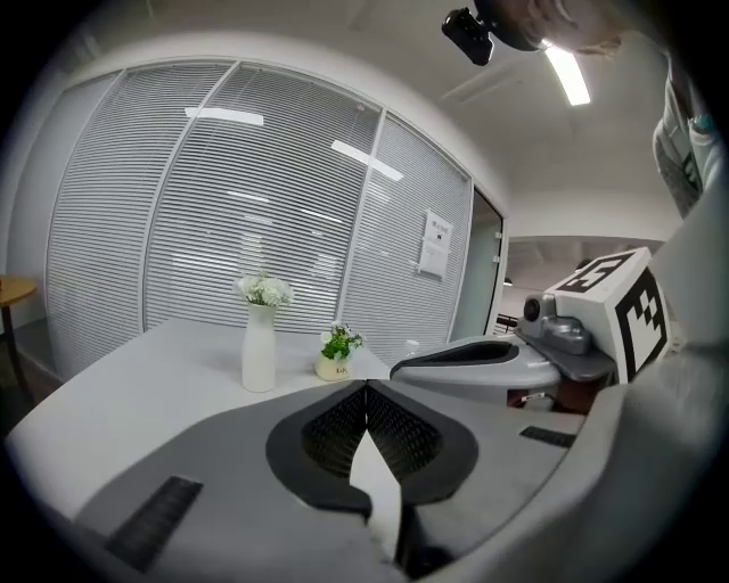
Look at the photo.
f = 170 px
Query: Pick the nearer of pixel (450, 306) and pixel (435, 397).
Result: The closer one is pixel (435, 397).
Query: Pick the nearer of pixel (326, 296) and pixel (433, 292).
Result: The closer one is pixel (326, 296).
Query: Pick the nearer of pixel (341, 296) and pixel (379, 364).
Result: The closer one is pixel (379, 364).
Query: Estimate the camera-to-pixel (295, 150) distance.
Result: About 77.5 cm.
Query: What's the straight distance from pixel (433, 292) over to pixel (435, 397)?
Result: Somewhere around 141.9 cm.
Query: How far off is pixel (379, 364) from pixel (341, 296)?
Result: About 46.1 cm apart.
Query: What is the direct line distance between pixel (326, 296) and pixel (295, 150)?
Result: The distance is about 87.9 cm.
